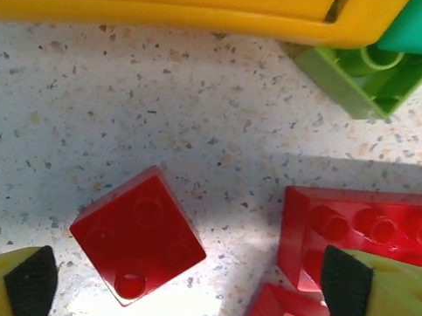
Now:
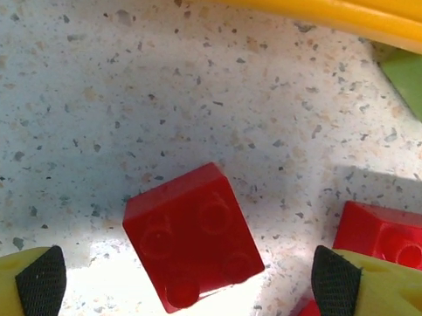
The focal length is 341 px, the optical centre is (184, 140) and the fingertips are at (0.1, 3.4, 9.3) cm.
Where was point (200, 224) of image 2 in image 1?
[136, 220]
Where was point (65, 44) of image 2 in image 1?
[8, 78]
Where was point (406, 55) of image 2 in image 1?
[305, 48]
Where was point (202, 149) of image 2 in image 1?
[143, 155]
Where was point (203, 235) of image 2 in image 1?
[141, 230]
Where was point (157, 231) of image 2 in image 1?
[99, 231]
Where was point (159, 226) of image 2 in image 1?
[99, 227]
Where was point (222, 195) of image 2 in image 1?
[153, 192]
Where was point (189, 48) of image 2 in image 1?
[118, 66]
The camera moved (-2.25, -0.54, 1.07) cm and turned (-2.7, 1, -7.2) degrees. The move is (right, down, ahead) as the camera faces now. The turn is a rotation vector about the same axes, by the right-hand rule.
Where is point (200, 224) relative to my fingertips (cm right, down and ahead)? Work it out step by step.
In image 1: (136, 220)
Lens distortion: small
Corrected for the turn = (136, 220) rotated by (2.7, -1, 7.2) degrees = (122, 197)
Disparity in x = 122 - 200 = -78 px
Pixels from centre = 122 - 184 = -62 px
Depth = (focal length * move right - pixels from centre * move ahead) / disparity = (341 * (-2.25) - (-62) * 1.07) / (-78) = (-767.25 - (-66.34)) / (-78) = -700.91 / (-78) = 9.0 cm
Right of the camera = (x - centre x) * depth / focal length = (200 - 184) * 9.0 / 341 = 0.4 cm
Down from the camera = (y - centre y) * depth / focal length = (224 - 140) * 9.0 / 341 = 2.2 cm
From the fingertips = (right, down, depth) - fingertips = (0.4, 2.2, 9.0) - (0.1, 3.4, 9.3) = (0.3, -1.2, -0.3) cm
Is that point where the fingertips would close? maybe
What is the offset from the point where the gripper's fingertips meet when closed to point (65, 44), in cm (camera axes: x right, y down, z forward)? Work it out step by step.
In image 1: (8, 78)
Lens distortion: small
Corrected for the turn = (8, 78) rotated by (2.7, -1, 7.2) degrees = (9, 38)
Disparity in x = 9 - 65 = -56 px
Pixels from centre = 9 - 184 = -175 px
Depth = (focal length * move right - pixels from centre * move ahead) / disparity = (341 * (-2.25) - (-175) * 1.07) / (-56) = (-767.25 - (-187.25)) / (-56) = -580 / (-56) = 10.4 cm
Right of the camera = (x - centre x) * depth / focal length = (65 - 184) * 10.4 / 341 = -3.6 cm
Down from the camera = (y - centre y) * depth / focal length = (44 - 140) * 10.4 / 341 = -2.9 cm
From the fingertips = (right, down, depth) - fingertips = (-3.6, -2.9, 10.4) - (0.1, 3.4, 9.3) = (-3.7, -6.3, 1.1) cm
Is that point where the fingertips would close? no
